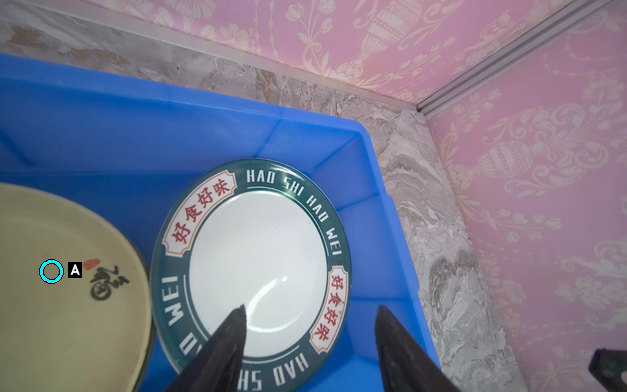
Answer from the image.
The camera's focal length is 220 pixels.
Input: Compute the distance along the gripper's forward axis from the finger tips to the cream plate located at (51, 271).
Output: 32 mm.
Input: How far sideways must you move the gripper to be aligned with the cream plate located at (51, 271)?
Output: Looks like 145 mm left.
